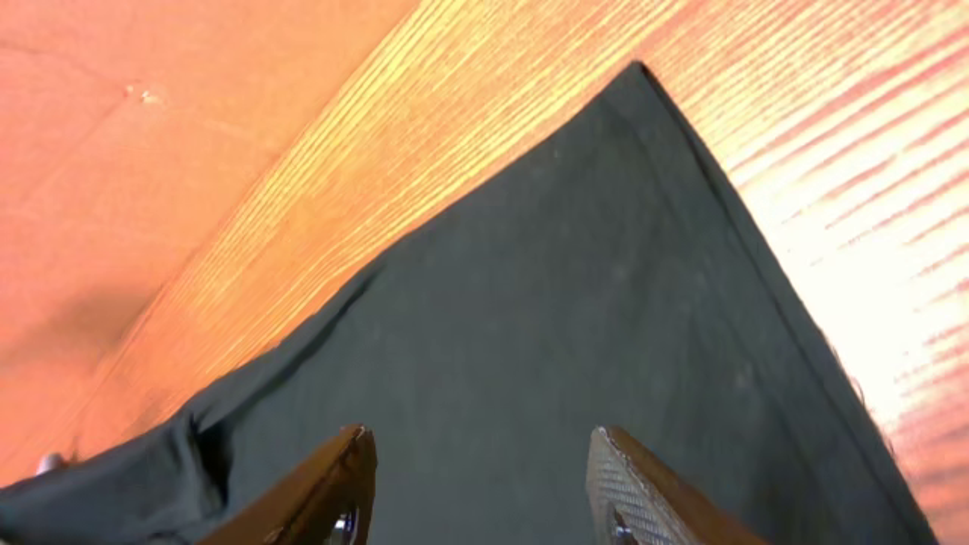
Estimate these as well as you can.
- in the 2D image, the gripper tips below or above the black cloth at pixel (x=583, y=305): below
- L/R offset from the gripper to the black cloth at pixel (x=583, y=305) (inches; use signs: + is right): +2
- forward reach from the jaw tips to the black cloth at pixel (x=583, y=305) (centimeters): 14
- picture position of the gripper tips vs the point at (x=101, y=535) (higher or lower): higher
